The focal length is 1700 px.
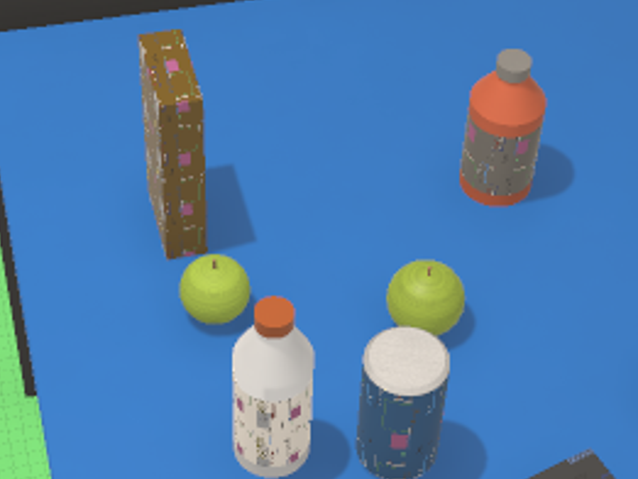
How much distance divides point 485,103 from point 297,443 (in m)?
0.357

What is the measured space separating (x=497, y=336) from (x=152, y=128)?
34.1cm

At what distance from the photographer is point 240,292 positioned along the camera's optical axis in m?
1.418

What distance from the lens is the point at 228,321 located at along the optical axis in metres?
1.433

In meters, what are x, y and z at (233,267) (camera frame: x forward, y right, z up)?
(1.422, -0.072, -0.024)

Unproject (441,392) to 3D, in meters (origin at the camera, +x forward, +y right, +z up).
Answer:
(1.275, 0.092, -0.115)

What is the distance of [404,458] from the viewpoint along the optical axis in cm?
131.7

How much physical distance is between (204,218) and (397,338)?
25.6 centimetres

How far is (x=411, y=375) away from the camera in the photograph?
1.264m

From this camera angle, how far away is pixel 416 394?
1.257m

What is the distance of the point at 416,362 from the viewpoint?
4.172 ft

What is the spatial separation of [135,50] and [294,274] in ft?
1.074

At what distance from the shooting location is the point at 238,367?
1.265 metres

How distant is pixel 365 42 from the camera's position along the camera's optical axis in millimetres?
1693

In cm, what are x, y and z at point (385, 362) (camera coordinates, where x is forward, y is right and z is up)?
(127.1, 5.0, -9.3)

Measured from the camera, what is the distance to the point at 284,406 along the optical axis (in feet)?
4.185
